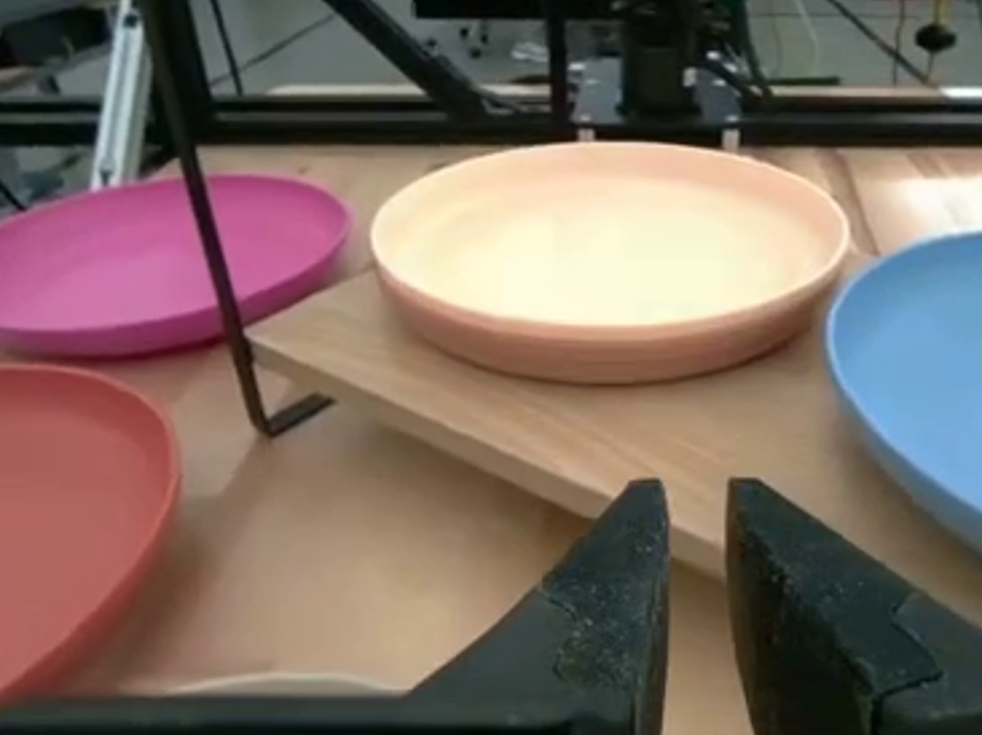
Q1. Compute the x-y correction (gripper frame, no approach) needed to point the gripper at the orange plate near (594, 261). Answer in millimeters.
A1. 23 to the left, 37 down

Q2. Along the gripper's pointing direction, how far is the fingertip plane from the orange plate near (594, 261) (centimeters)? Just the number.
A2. 27.3

